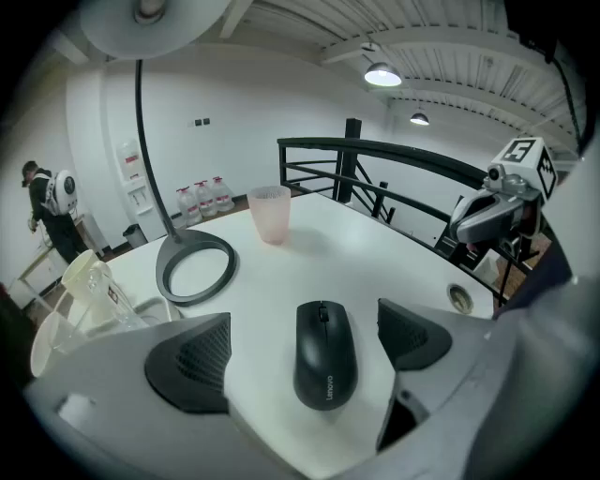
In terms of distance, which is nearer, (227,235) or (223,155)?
(227,235)

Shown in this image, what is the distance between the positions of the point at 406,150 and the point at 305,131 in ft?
8.885

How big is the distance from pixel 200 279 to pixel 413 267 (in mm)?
382

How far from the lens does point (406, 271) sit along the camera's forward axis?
0.225 m

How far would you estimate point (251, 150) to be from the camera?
2.069m

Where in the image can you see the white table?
(356, 258)

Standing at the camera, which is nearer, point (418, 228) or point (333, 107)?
point (333, 107)

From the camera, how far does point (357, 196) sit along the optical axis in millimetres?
2456

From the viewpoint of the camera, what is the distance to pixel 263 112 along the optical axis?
1828 millimetres

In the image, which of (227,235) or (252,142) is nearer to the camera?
(227,235)

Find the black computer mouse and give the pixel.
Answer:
(325,353)

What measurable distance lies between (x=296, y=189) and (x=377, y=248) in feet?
3.504

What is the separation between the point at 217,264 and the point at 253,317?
0.397 ft

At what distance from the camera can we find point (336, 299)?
7.29 inches

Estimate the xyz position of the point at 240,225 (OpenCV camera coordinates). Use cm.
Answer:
(-15.6, -3.1, 33.4)

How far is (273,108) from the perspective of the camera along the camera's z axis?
187.7cm

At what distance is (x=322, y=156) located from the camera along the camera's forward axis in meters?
2.773

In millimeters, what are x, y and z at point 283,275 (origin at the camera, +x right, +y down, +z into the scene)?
(-31, 59, 218)

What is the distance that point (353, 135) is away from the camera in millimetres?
1596
